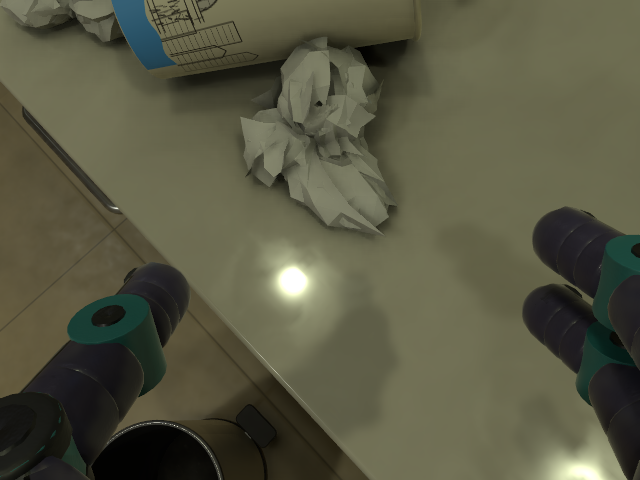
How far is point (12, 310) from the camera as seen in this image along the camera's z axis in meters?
1.320

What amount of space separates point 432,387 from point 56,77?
256 mm

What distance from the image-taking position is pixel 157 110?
0.890 feet

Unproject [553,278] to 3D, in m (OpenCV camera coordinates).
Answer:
(0.101, 0.017, 0.223)

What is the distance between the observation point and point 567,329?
10.6cm

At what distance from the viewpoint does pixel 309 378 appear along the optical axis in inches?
8.64

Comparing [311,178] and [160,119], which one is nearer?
[311,178]

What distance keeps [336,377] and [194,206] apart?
0.107 meters

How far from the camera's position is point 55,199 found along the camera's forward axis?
4.638 feet

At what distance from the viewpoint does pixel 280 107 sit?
23.5 centimetres

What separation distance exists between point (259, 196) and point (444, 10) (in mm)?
142

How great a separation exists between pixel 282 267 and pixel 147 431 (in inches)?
33.25

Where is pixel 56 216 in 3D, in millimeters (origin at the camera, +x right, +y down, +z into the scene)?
(-717, -64, 1396)

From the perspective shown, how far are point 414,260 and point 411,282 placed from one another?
0.010 m

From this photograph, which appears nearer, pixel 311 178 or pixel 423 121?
pixel 311 178

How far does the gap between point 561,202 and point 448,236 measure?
0.054 metres

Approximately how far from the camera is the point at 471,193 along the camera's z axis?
0.785ft

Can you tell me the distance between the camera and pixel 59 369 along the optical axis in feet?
0.284

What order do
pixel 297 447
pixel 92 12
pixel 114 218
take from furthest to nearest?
pixel 114 218 → pixel 297 447 → pixel 92 12

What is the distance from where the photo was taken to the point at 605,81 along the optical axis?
0.824 feet

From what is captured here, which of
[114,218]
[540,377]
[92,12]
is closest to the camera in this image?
[540,377]

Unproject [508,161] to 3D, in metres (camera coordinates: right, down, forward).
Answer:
(0.089, -0.037, 0.243)

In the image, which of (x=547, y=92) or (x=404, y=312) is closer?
(x=404, y=312)
